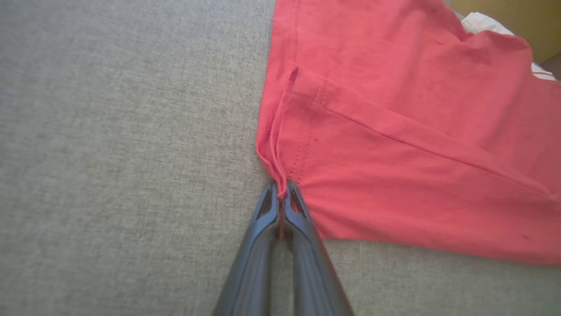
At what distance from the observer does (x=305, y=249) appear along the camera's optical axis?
2.68 inches

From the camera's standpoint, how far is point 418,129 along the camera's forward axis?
12.6 cm

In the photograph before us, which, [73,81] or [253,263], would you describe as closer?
[253,263]

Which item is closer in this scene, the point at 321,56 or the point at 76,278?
the point at 76,278

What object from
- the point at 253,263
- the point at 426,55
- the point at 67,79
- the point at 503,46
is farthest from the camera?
the point at 503,46

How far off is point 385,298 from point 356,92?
11.5cm

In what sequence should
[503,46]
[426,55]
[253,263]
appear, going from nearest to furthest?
[253,263], [426,55], [503,46]

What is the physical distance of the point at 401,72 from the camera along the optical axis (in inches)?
5.87

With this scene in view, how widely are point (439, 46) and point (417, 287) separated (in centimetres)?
19.8

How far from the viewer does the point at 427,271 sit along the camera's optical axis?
0.115 m

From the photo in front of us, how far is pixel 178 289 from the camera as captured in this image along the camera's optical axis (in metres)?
0.080

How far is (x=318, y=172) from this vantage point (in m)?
0.107

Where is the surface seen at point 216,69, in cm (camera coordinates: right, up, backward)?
(-3.4, 5.2, -11.2)

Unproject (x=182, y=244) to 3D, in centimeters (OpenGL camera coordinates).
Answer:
(-3.9, -3.1, -8.4)

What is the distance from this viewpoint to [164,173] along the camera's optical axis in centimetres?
8.9

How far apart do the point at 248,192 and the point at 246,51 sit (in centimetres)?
8.3

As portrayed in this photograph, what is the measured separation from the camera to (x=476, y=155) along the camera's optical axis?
0.129 metres

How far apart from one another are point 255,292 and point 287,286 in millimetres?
41

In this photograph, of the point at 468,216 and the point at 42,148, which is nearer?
the point at 42,148

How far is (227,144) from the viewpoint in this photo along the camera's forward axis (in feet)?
0.330

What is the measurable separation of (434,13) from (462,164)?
0.541 feet

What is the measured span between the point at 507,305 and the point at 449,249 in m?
0.067

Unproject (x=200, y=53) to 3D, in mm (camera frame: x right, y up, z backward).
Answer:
(-43, 61, -113)
